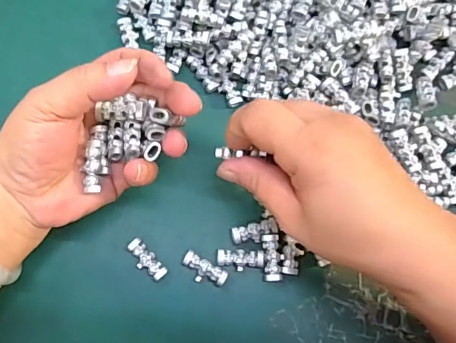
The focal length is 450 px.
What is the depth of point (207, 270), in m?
0.29
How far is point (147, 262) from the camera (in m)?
0.29
